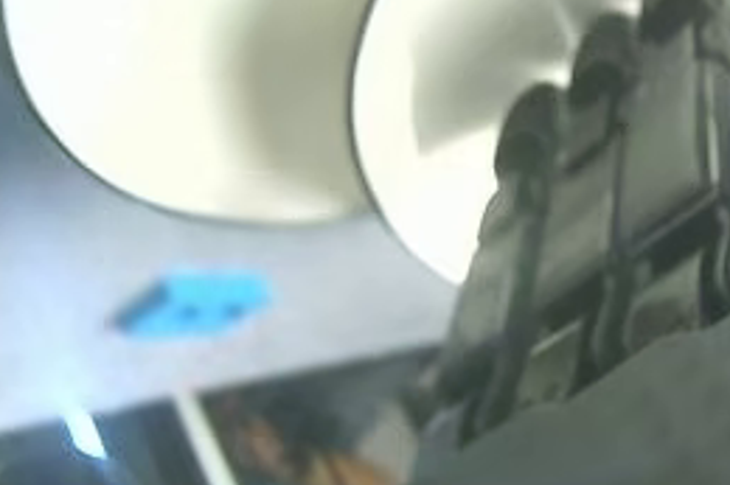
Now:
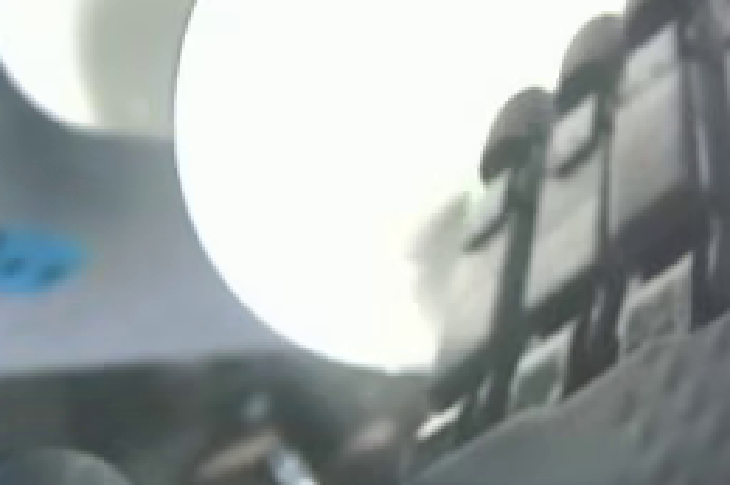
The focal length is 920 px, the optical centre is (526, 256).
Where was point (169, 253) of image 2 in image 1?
[361, 271]
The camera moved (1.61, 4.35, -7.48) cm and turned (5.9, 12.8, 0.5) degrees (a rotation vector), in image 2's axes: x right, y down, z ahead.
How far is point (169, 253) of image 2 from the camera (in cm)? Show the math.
In image 1: (361, 271)
Lens distortion: small
With the camera's turn undone = (361, 271) rotated by (-5.9, -12.8, -0.5) degrees = (134, 374)
Disparity in y = 374 - 253 = 121 px
Pixels from centre = 374 - 256 = 118 px
Depth = (focal length × move down - pixels from centre × move ahead) / disparity = (920 × 4.35 - 118 × (-7.48)) / 121 = (4002 - (-882.64)) / 121 = 4884.64 / 121 = 40.4 cm
